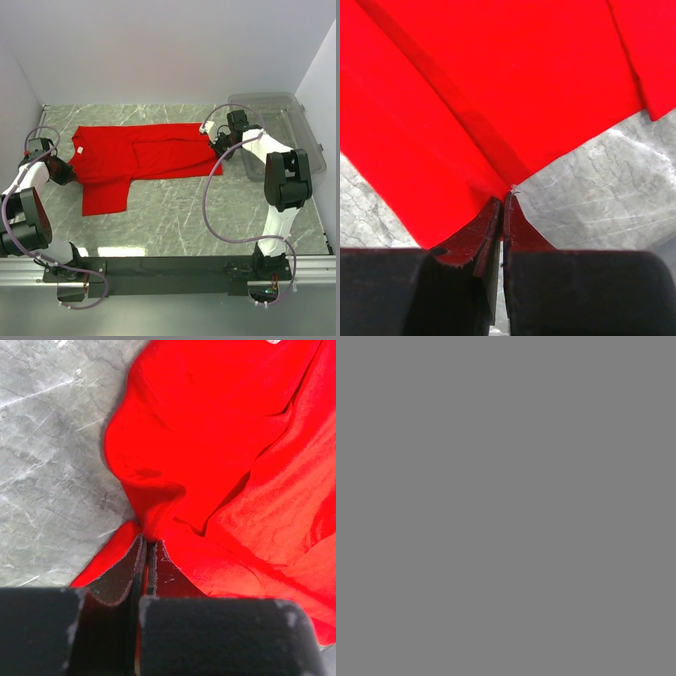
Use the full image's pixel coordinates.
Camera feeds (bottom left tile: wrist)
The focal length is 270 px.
- please estimate depth for pixel (x=250, y=481)
Round it. Reply in plain English.
- Around 22cm.
- Report the depth value at pixel (x=97, y=591). Round it. Reply in plain English.
- The camera is 7cm from pixel (x=97, y=591).
- What's the distance to the t-shirt seen at (x=254, y=480) from the camera position? Round it. Reply in plain English.
- About 22cm.
